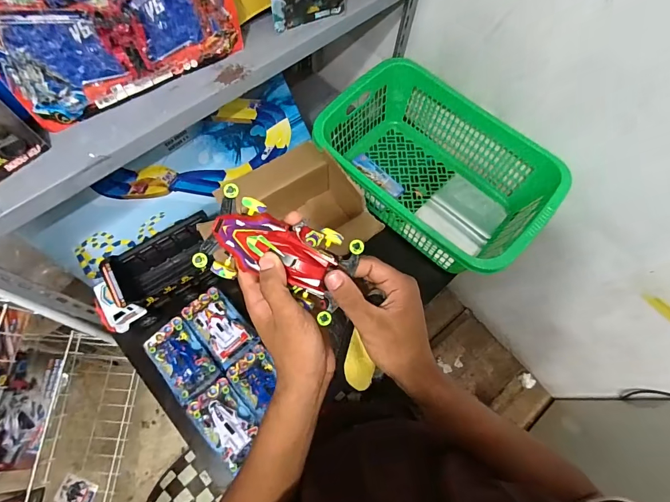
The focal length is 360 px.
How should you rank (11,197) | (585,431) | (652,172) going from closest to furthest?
(11,197) → (652,172) → (585,431)

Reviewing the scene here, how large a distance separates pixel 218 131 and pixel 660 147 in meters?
0.98

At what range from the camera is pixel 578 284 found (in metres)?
1.13

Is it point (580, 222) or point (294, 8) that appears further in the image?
point (580, 222)

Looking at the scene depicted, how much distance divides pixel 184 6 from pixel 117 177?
43.1 cm

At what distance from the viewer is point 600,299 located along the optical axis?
107.4 centimetres

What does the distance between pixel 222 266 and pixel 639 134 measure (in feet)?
2.96

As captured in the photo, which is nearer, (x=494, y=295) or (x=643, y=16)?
(x=643, y=16)

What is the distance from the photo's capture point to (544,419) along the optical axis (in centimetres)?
156.6

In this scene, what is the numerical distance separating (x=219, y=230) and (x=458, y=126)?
852 millimetres

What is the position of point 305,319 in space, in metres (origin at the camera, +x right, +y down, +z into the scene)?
(-0.026, 0.060, 0.316)

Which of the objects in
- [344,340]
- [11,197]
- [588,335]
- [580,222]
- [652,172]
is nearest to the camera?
[344,340]

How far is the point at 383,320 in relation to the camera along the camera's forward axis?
1.066 feet

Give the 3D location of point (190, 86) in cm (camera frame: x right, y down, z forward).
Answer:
(-24.5, -28.0, 61.6)

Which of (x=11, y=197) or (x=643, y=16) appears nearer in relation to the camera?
(x=11, y=197)

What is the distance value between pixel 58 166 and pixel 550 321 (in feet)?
4.84

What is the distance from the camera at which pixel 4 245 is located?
108.2 cm

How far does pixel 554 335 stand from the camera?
132.7cm

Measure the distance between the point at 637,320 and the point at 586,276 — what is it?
16.6 cm

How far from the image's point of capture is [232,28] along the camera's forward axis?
2.014 feet

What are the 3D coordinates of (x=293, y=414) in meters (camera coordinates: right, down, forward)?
(-0.038, 0.149, 0.330)

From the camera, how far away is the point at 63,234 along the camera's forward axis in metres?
0.79

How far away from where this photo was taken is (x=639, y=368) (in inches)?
42.11
